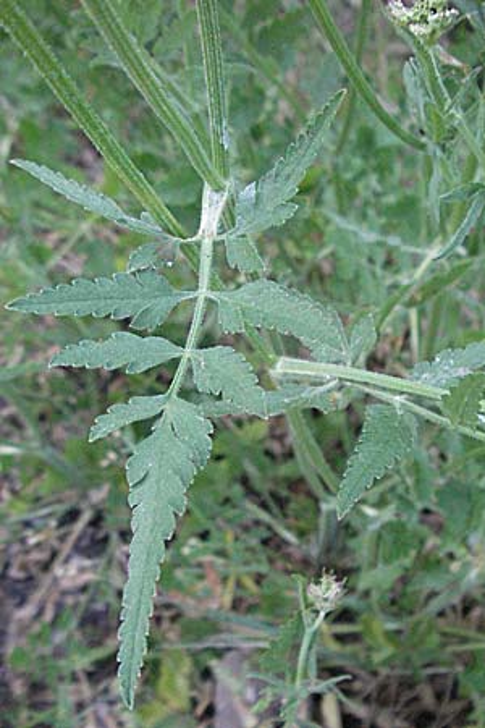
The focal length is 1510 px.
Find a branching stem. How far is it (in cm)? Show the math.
Location: (354, 377)
Opposite edges: (277, 364), (447, 393)
Size in the image = sqrt((447 - 277)**2 + (393 - 364)**2) = 172 px
Real size ~ 4.4 cm
Depth = focal length * real size / size in the image = 1510 * 4.4 / 172 = 38.6 cm
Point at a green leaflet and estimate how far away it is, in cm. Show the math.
Location: (157, 520)
Opposite edges: (125, 701), (180, 400)
Size in the image = sqrt((180 - 125)**2 + (701 - 400)**2) = 306 px
Real size ~ 6.7 cm
Depth = focal length * real size / size in the image = 1510 * 6.7 / 306 = 33.1 cm
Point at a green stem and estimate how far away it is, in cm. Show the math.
Location: (204, 280)
Opposite edges: (173, 397), (217, 193)
Size in the image = sqrt((217 - 173)**2 + (397 - 193)**2) = 209 px
Real size ~ 5.2 cm
Depth = focal length * real size / size in the image = 1510 * 5.2 / 209 = 37.6 cm
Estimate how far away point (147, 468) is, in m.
0.335
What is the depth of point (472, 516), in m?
0.480
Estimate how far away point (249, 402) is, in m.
0.338
